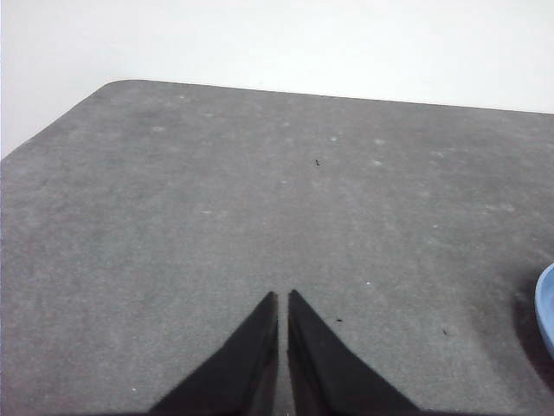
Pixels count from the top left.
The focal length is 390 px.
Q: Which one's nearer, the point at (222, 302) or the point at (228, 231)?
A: point at (222, 302)
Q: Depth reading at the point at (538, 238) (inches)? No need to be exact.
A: 15
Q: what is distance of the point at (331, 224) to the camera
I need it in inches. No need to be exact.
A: 15
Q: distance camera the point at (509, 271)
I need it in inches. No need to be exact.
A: 13
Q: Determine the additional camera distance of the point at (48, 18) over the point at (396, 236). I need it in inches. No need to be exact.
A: 11
